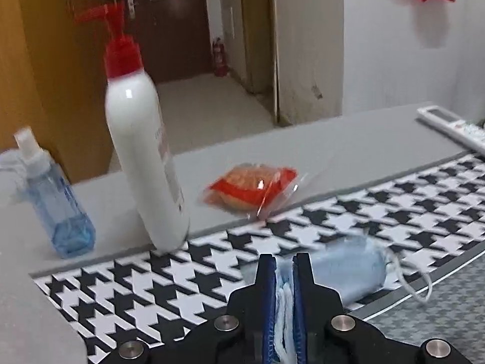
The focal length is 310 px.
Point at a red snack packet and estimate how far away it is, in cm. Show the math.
Location: (251, 186)
Opposite edges: (207, 187), (285, 190)
Span in the image = sqrt((285 - 207)^2 + (190 - 187)^2) = 78 px
Actual span: about 7.8 cm
Distance = focal length * actual span / span in the image = 310 * 7.8 / 78 = 31.0 cm
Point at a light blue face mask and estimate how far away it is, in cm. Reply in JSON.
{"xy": [348, 271], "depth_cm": 18.3}
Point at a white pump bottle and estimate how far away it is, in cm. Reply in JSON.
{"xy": [145, 145], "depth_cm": 19.7}
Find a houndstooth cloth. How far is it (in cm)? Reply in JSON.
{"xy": [180, 286], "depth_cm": 22.2}
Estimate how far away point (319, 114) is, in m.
1.587
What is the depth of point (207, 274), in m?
0.232
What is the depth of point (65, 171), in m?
1.119
